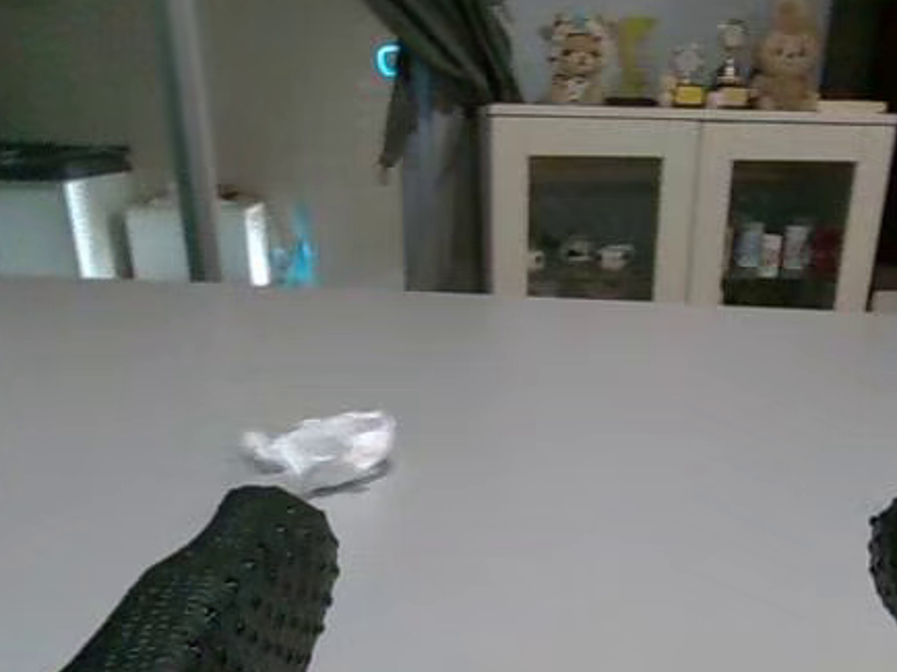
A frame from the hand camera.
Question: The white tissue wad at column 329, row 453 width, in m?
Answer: ~0.032 meters

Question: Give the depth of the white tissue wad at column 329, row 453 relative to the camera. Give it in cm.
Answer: ~36.9 centimeters

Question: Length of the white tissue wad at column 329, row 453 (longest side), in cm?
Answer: ~5.9 centimeters

